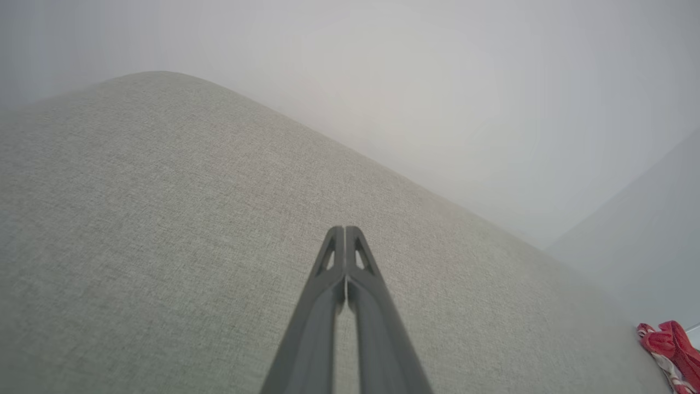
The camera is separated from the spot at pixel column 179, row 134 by 28 cm.
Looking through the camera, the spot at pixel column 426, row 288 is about 26 cm away.
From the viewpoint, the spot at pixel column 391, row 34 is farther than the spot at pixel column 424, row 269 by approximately 22 cm.
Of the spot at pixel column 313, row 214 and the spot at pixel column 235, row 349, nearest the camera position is the spot at pixel column 235, row 349.
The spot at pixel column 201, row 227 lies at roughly 21 cm from the camera.
